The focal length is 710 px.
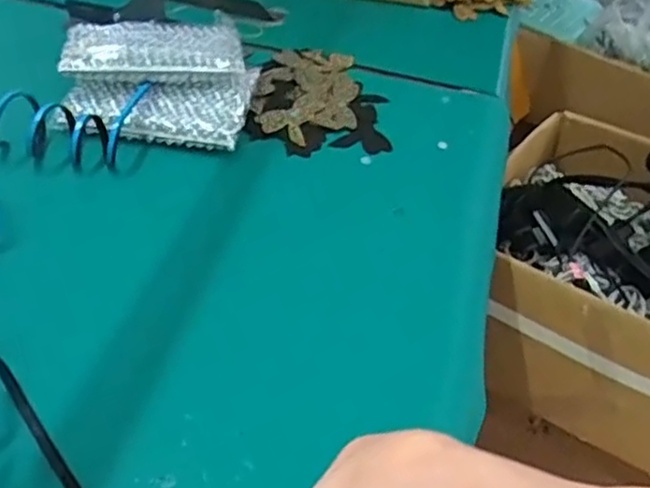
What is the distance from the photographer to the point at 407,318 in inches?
26.63

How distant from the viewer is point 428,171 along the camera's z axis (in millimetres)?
836

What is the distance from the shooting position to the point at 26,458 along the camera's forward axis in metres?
0.565

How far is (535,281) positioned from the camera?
0.860 m

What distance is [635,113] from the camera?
1.523m

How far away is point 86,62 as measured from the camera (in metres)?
0.824

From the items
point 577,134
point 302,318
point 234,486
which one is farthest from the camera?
point 577,134

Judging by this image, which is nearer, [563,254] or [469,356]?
[469,356]

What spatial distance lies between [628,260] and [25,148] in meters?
0.775

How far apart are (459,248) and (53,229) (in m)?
0.427

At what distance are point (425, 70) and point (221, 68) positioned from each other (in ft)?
1.145

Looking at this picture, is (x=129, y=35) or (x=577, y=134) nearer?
(x=129, y=35)

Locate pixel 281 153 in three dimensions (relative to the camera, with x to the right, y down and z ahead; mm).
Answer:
(-52, -106, 837)

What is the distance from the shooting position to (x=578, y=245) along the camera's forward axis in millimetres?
978

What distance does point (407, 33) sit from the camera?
1.096 metres

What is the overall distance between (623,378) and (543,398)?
0.106 meters

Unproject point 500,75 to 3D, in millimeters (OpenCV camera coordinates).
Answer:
(251, -241, 1011)

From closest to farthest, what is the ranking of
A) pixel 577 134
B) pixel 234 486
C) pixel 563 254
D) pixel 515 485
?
pixel 515 485 < pixel 234 486 < pixel 563 254 < pixel 577 134

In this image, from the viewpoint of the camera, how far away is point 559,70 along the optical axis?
5.335 feet

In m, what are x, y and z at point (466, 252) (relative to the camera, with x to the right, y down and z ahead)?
(0.154, 0.010, 0.772)

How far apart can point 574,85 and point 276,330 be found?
3.929ft

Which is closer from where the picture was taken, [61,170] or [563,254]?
[61,170]

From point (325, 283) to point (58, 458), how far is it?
11.13 inches
